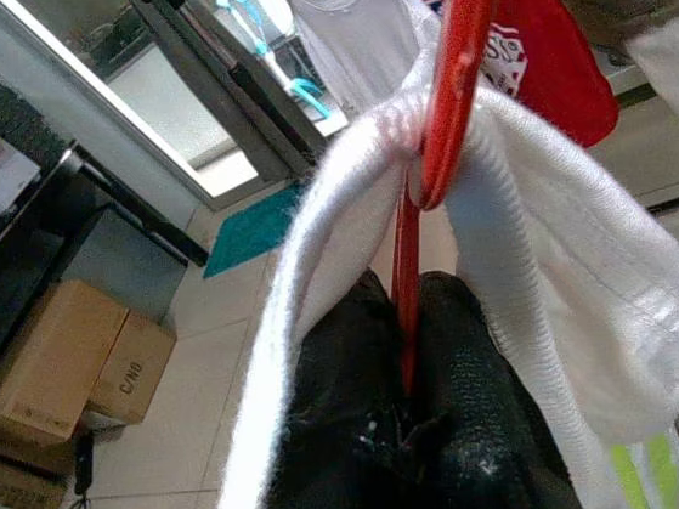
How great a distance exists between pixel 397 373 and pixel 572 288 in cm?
5.7

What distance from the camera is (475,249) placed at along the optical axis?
83 mm

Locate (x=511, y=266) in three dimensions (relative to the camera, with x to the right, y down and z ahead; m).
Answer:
(0.029, 0.002, 0.083)

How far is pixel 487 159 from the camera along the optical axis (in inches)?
2.74

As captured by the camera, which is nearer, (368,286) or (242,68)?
(368,286)

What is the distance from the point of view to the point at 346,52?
722 mm

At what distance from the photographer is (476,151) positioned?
0.068m

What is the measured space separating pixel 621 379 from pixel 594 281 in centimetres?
3.1

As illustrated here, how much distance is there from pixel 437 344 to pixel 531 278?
0.026 m

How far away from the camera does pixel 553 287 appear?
4.06 inches

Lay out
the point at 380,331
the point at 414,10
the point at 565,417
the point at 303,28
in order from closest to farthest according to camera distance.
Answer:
the point at 380,331 < the point at 565,417 < the point at 414,10 < the point at 303,28

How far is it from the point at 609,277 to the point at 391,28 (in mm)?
572

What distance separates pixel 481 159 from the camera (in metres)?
0.069

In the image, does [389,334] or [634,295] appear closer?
[389,334]

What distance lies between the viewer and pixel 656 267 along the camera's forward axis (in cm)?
10.0

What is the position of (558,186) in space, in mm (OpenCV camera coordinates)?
(38, -12, 84)

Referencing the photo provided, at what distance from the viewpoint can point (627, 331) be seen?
10.8cm
